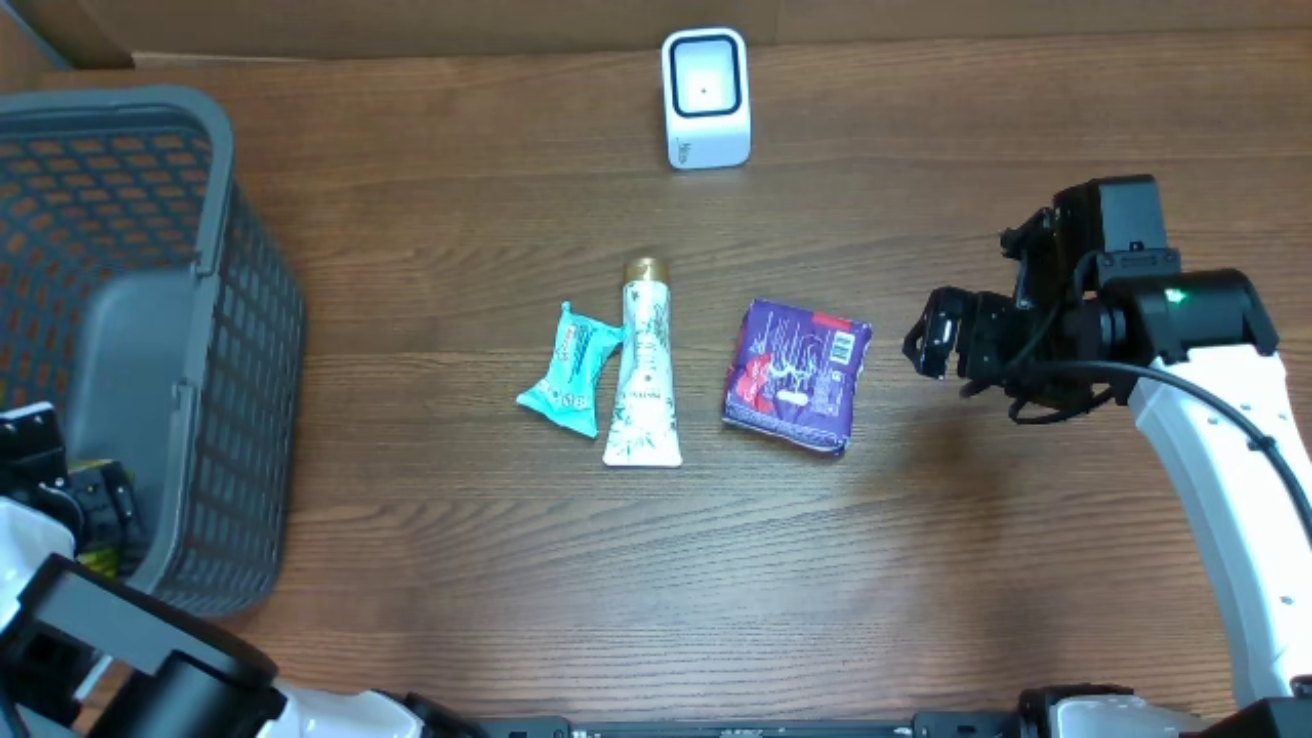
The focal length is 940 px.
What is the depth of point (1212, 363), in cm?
48.3
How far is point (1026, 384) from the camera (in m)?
0.669
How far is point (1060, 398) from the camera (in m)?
0.686
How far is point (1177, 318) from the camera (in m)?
0.499
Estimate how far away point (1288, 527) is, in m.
0.432
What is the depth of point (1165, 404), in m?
0.489
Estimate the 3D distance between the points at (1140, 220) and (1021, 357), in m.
0.124
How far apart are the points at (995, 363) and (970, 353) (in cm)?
2.1
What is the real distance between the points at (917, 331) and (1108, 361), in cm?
20.8
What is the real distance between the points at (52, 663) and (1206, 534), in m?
0.579
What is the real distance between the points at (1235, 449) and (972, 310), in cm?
24.1
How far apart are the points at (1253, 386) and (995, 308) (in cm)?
21.8
